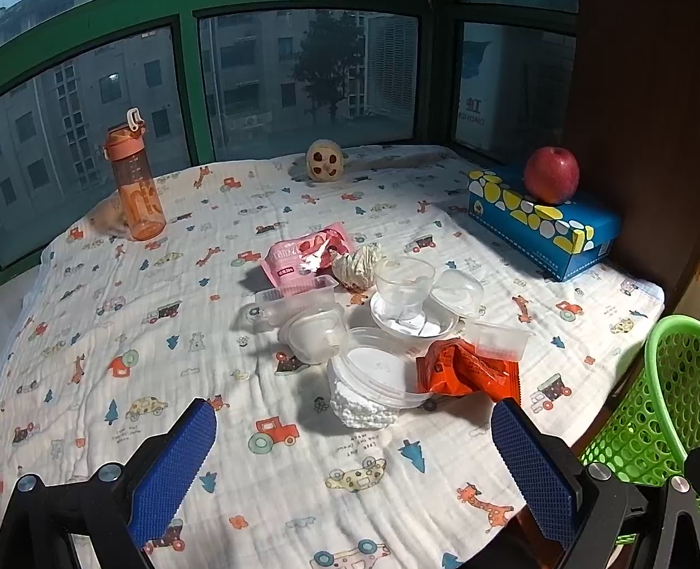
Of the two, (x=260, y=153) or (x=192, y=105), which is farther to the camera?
(x=260, y=153)

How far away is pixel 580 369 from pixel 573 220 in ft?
0.69

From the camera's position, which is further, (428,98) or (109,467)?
(428,98)

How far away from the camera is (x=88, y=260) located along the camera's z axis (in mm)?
499

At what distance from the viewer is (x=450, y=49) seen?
2.405ft

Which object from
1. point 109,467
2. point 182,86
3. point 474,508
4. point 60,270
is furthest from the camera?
point 182,86

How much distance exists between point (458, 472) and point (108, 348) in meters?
0.40

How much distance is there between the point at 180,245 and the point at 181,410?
32.5cm

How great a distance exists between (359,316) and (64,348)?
15.84 inches

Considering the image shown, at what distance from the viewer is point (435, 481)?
22.2cm

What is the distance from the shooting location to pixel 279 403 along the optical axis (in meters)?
0.29

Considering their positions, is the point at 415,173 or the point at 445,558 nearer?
the point at 445,558

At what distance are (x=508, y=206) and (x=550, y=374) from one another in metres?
0.27

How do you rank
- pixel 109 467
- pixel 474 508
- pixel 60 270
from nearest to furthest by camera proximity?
pixel 109 467, pixel 474 508, pixel 60 270

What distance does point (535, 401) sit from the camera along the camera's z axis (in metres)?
0.27

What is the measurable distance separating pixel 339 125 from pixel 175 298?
0.60m

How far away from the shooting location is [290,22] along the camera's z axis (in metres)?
0.57

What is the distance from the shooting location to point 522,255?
0.47 metres

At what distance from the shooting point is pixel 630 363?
0.29 m

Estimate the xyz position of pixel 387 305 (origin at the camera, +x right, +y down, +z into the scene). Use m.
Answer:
(0.041, 0.023, 0.372)

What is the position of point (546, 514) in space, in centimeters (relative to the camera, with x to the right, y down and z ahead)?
(5.1, 5.7, 6.1)

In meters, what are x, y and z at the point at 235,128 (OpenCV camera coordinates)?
(-0.250, -0.346, 0.664)

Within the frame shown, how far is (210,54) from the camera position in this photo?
539mm
